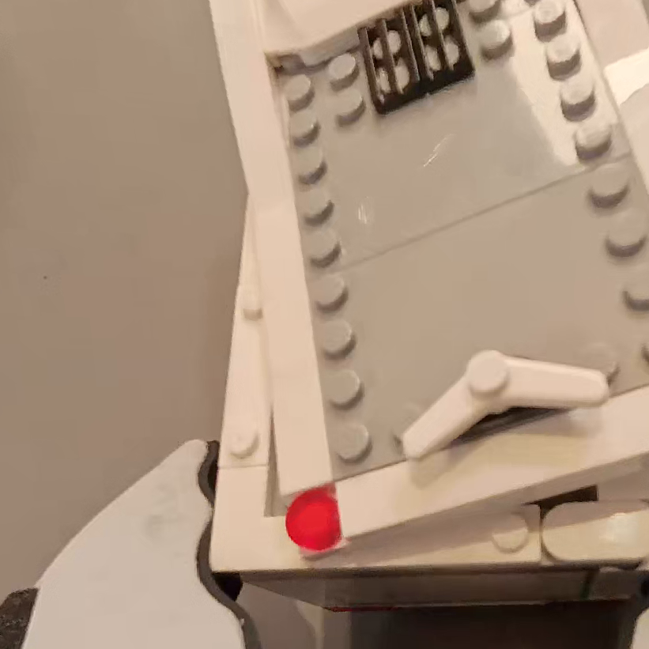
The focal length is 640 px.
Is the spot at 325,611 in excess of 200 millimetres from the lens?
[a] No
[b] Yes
[a]
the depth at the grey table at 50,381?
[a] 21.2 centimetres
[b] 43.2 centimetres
[a]
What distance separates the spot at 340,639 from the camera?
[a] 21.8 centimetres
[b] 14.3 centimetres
[b]
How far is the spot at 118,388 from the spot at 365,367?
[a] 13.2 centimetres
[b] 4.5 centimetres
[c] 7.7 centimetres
[a]
